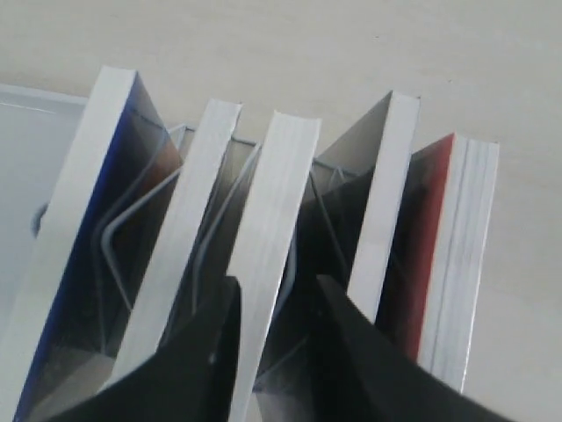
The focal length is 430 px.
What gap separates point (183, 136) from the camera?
1.192ft

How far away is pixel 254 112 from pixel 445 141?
0.23 metres

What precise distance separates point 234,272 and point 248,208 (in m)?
0.02

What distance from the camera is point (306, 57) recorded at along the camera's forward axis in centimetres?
38.0

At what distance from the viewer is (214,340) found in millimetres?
83

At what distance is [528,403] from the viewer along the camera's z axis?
34.2 centimetres

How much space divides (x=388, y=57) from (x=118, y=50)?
23.4cm

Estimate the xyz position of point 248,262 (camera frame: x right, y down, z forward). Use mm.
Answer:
(-10, 22, 136)

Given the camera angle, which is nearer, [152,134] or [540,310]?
[152,134]

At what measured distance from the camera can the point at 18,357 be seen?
0.13 m

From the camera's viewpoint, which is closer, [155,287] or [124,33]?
[155,287]

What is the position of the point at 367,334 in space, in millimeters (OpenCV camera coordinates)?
(18, 28, 88)

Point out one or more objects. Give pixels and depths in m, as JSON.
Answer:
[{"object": "blue book", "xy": [79, 221], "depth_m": 0.142}]

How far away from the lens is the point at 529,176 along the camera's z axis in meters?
0.37

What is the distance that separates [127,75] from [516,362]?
0.36 m

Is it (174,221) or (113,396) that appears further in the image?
(174,221)

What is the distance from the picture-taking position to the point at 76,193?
0.469 feet

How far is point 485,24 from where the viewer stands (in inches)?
15.45
